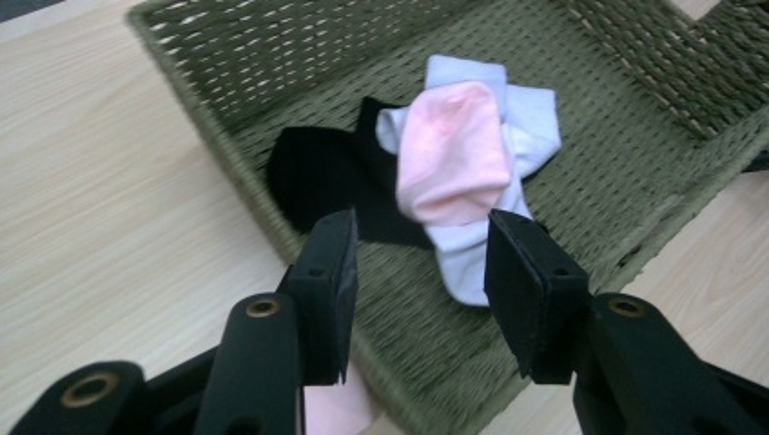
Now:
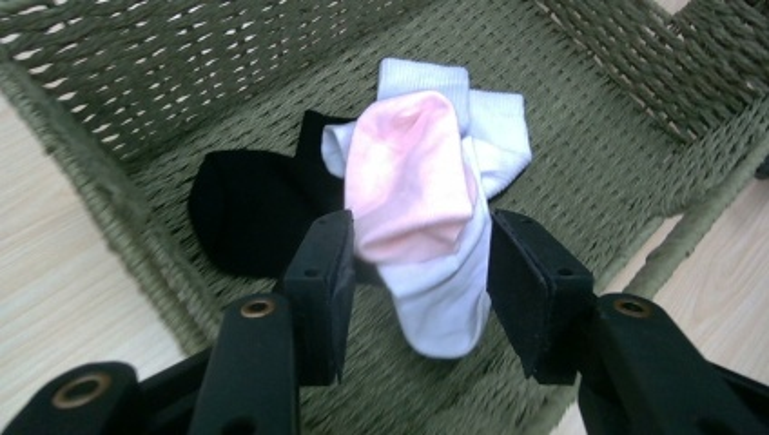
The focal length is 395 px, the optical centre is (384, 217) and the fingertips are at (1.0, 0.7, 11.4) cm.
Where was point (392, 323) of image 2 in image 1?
[434, 280]
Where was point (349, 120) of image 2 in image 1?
[401, 106]
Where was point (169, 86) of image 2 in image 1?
[256, 71]
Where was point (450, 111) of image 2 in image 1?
[491, 99]
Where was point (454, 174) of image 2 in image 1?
[495, 150]
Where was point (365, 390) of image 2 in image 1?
[409, 334]
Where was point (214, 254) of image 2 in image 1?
[288, 213]
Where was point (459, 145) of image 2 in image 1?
[499, 127]
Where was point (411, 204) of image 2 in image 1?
[457, 173]
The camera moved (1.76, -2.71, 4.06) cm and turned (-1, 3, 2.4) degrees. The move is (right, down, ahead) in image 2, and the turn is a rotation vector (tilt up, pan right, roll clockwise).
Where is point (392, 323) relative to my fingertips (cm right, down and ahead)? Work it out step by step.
In image 1: (434, 280)
Lens distortion: small
Without the rotation = (434, 280) rotated by (1, -3, -2.4) degrees = (415, 271)
Disparity in y = 271 − 323 = -52 px
Pixels from centre = 271 − 217 = 54 px
Depth = (focal length × move down − pixels from centre × move ahead) / disparity = (395 × (-2.71) − 54 × 4.06) / (-52) = (-1070.45 − 219.24) / (-52) = -1289.69 / (-52) = 24.8 cm
Right of the camera = (x − centre x) × depth / focal length = (392 − 384) × 24.8 / 395 = 0.5 cm
Down from the camera = (y − centre y) × depth / focal length = (323 − 217) × 24.8 / 395 = 6.7 cm
From the fingertips = (right, down, depth) − fingertips = (0.5, 6.7, 24.8) − (1.0, 0.7, 11.4) = (-0.5, 6.0, 13.4) cm
Between the fingers? no
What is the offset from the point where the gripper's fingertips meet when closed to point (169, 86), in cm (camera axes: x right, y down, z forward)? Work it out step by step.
In image 1: (256, 71)
Lens distortion: small
Without the rotation = (256, 71) rotated by (1, -3, -2.4) degrees = (225, 66)
Disparity in x = 225 − 169 = 56 px
Pixels from centre = 225 − 384 = -159 px
Depth = (focal length × move right − pixels from centre × move ahead) / disparity = (395 × 1.76 − (-159) × 4.06) / 56 = (695.2 − (-645.54)) / 56 = 1340.74 / 56 = 23.9 cm
Right of the camera ≈ -13.2 cm
Down from the camera ≈ -8.1 cm
From the fingertips = (right, down, depth) − fingertips = (-13.2, -8.1, 23.9) − (1.0, 0.7, 11.4) = (-14.2, -8.8, 12.5) cm
Between the fingers? no
